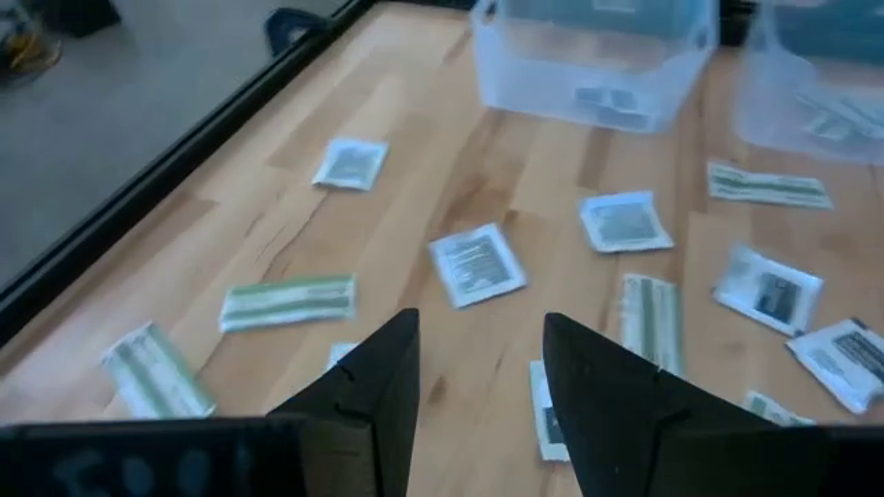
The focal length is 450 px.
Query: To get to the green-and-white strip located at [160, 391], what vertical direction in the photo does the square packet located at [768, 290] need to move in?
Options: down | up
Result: down
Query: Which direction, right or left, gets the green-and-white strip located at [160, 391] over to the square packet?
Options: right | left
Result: right
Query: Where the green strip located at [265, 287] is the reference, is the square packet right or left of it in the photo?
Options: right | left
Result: right
